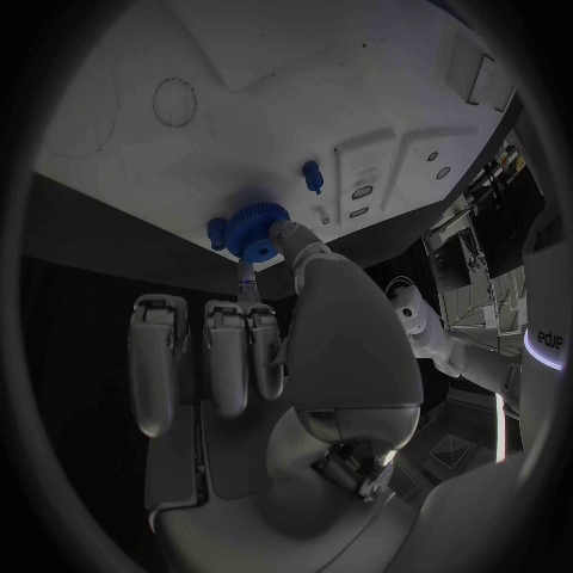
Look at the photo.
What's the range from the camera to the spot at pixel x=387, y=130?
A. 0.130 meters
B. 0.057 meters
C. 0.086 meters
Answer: C
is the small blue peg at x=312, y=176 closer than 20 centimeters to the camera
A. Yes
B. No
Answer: A
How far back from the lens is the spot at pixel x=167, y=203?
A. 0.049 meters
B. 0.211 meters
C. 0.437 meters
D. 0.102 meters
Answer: D
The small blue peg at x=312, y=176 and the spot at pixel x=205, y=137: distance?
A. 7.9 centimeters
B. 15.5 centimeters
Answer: A
